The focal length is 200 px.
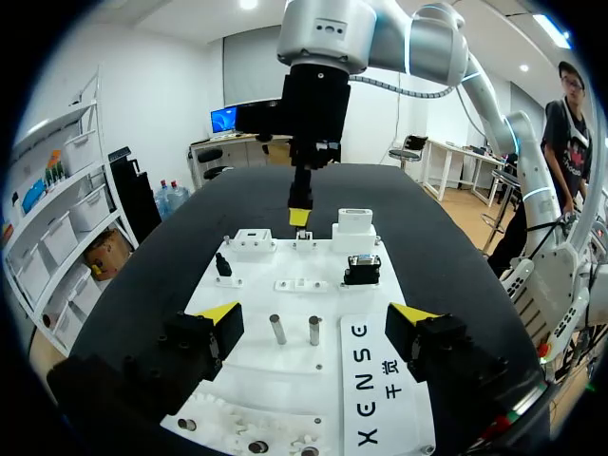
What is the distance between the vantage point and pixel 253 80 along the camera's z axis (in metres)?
2.451

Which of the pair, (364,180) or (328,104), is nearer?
(328,104)

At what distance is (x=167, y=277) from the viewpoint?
237 mm

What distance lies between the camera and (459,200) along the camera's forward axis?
7.790 feet

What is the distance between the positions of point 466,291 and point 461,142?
3.023 metres

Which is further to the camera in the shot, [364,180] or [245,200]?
[364,180]

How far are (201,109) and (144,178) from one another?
203.1 centimetres

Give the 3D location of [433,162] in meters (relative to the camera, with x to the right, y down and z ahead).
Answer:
(1.762, -1.015, 2.428)

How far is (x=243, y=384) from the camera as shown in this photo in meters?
0.125

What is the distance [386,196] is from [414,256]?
232 millimetres

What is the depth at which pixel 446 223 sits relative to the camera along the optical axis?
0.351 metres

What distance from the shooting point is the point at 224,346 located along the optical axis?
0.079m

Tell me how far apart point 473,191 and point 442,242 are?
3.539 meters

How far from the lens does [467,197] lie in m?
2.539

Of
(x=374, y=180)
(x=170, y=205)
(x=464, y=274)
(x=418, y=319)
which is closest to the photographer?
(x=418, y=319)

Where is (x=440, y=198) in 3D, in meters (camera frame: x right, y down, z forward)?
(1.713, -0.460, 2.287)

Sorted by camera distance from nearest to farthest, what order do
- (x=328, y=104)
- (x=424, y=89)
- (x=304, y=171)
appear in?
1. (x=328, y=104)
2. (x=304, y=171)
3. (x=424, y=89)

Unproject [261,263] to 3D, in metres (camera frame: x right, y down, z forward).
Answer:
(-0.069, 0.042, 0.261)

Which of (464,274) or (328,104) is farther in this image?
(464,274)

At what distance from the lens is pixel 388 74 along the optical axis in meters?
2.086

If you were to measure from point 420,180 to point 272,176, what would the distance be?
276.8 centimetres

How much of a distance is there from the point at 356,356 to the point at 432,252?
0.213 m

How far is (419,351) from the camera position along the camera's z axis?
66 millimetres
